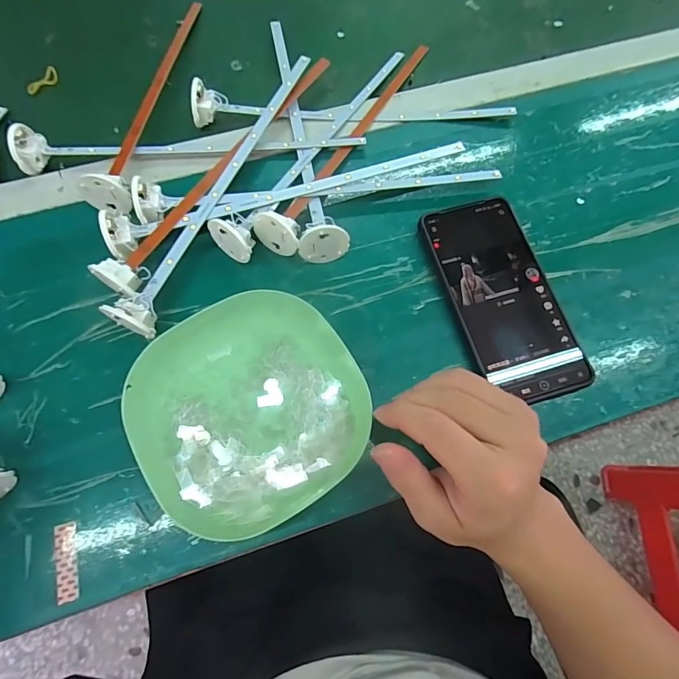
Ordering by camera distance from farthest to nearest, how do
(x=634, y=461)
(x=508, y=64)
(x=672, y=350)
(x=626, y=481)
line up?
(x=634, y=461)
(x=626, y=481)
(x=508, y=64)
(x=672, y=350)

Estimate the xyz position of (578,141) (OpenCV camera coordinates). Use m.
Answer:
(0.219, -0.181, 0.365)

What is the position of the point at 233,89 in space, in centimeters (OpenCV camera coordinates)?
(-10.6, -24.9, 39.8)

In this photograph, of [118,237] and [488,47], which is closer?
[118,237]

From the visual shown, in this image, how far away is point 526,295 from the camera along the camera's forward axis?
0.984 ft

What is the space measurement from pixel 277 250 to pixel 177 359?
11.3 cm

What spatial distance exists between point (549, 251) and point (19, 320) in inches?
16.49

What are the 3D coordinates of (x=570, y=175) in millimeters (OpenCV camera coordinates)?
(204, -145, 352)

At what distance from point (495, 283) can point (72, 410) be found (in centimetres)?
31.8

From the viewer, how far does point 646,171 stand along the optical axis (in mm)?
355

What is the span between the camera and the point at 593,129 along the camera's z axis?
1.214ft

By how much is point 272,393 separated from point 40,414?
16.1 cm

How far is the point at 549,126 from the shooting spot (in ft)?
1.216

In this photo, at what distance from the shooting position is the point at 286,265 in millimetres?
319

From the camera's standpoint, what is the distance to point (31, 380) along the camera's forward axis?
0.932ft

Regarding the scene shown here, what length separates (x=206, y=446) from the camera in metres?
0.265

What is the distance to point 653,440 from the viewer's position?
1015mm

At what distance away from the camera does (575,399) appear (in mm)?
284

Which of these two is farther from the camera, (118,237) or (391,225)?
(391,225)

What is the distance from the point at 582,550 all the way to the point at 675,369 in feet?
0.496

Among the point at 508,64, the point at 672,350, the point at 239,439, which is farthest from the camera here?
the point at 508,64

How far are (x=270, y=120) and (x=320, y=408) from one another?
0.254 m

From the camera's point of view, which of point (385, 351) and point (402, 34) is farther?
point (402, 34)
